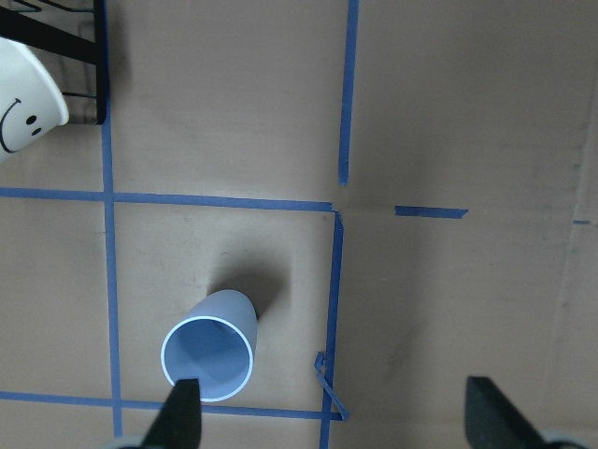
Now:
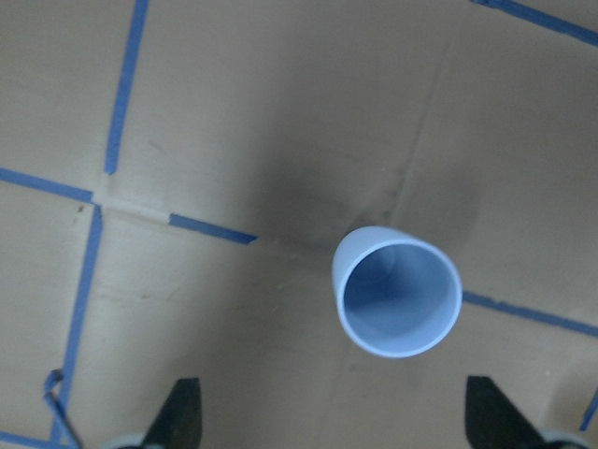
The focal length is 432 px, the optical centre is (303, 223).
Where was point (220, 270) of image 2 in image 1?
[441, 244]
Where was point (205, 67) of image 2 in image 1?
[406, 83]
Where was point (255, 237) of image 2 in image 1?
[466, 210]
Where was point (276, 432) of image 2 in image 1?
[507, 371]
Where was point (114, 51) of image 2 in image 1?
[334, 88]
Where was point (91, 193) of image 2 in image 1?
[331, 204]
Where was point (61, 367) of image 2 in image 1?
[324, 348]
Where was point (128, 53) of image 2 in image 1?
[345, 87]
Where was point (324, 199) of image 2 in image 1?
[519, 167]
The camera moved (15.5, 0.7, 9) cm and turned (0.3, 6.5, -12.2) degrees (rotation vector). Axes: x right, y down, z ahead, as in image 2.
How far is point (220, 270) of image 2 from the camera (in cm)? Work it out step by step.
In image 1: (441, 244)
Lens distortion: small
Without the rotation = (441, 244) rotated by (-0.3, -6.5, 12.2) degrees = (382, 268)
Shift in x = 382 − 220 = 162 px
Pixels from centre = 382 − 303 = 79 px
Depth = (focal length × move right − pixels from centre × move ahead) ÷ shift = (432 × 15.5 − 79 × 9) ÷ 162 = (6696 − 711) ÷ 162 = 5985 ÷ 162 = 36.9 cm
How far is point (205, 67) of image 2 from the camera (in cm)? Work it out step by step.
In image 1: (406, 83)
Lens distortion: small
Without the rotation = (406, 83) rotated by (-0.3, -6.5, 12.2) degrees = (382, 108)
Shift in x = 382 − 205 = 177 px
Pixels from centre = 382 − 303 = 79 px
Depth = (focal length × move right − pixels from centre × move ahead) ÷ shift = (432 × 15.5 − 79 × 9) ÷ 177 = (6696 − 711) ÷ 177 = 5985 ÷ 177 = 33.8 cm
